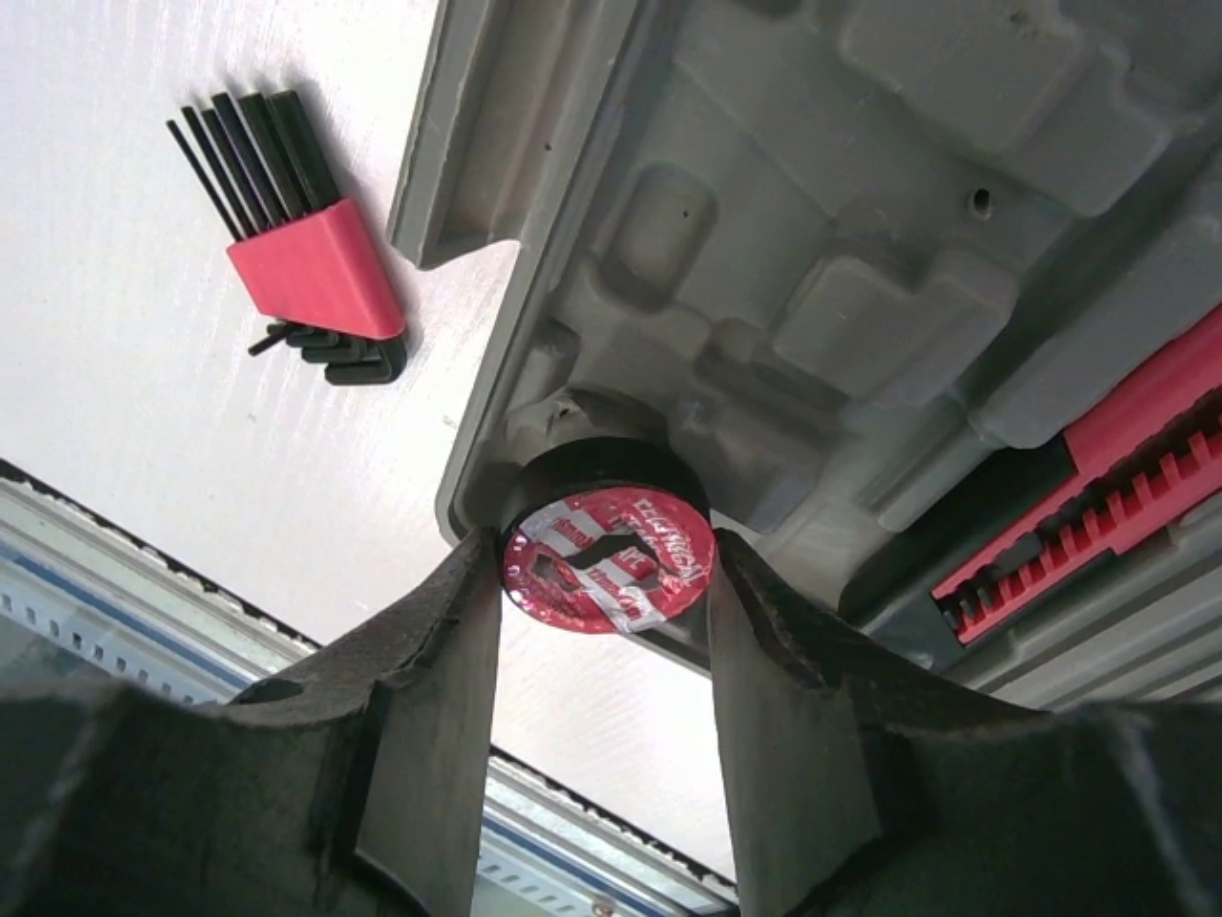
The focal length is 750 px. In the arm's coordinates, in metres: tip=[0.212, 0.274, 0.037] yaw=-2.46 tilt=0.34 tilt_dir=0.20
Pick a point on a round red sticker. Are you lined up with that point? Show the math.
Round red sticker: at (610, 556)
Spot straight below the gripper: (607, 541)
Gap right in the image ≈ 0.004 m
Gap up in the image ≈ 0.011 m (measured in the arm's xy plane; from this camera angle, the point appears below the landing spot)
Image right, in the arm's axes = (cos(yaw), sin(yaw)) = (cos(-2.46), sin(-2.46)) = (-0.777, -0.630)
Image up, in the arm's axes = (-sin(yaw), cos(yaw)) = (0.630, -0.777)
Move = gap right × image right + gap up × image up = 0.004 × (-0.777, -0.630) + 0.011 × (0.630, -0.777) = (0.004, -0.011) m
New position = tip + move = (0.212, 0.274) + (0.004, -0.011) = (0.216, 0.263) m
Distance to move = √(0.004² + (-0.011)²) = 0.012 m
Lined up (within 0.02 m)? 0.012 < 0.02, so yes
